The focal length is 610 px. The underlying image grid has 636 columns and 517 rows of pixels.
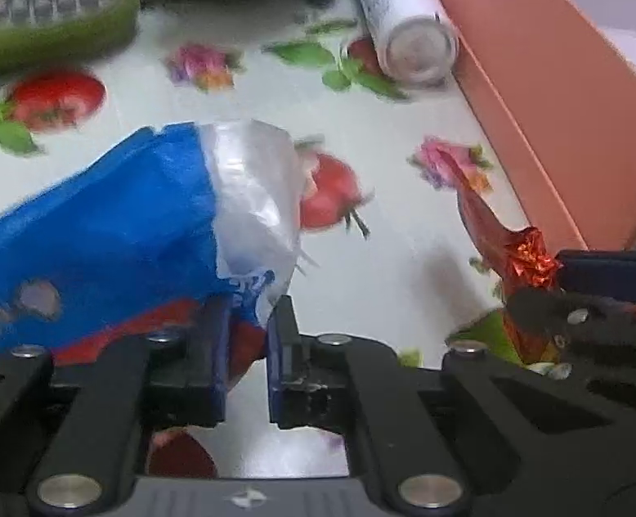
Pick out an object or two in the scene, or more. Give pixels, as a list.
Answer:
- blue-and-clear plastic bag [123, 235]

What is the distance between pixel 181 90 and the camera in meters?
0.382

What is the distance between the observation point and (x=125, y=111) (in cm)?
36.1

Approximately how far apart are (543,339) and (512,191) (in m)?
0.182

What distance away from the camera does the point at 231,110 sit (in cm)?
37.8

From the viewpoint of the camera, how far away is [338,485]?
6.7cm

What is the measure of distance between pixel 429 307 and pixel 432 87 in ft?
0.658

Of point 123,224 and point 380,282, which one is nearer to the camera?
point 123,224

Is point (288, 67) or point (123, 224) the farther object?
point (288, 67)

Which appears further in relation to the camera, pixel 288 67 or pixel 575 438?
pixel 288 67

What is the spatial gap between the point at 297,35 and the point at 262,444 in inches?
12.62

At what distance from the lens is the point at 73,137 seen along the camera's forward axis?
33.9cm

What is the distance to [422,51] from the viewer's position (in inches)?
16.10

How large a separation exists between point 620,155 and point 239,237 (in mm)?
209

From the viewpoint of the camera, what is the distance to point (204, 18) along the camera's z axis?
1.444 feet

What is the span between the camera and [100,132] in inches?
13.59

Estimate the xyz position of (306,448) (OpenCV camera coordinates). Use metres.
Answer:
(-0.004, 0.078, 0.243)

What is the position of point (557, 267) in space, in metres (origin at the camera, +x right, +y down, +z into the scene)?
(0.091, 0.006, 0.222)
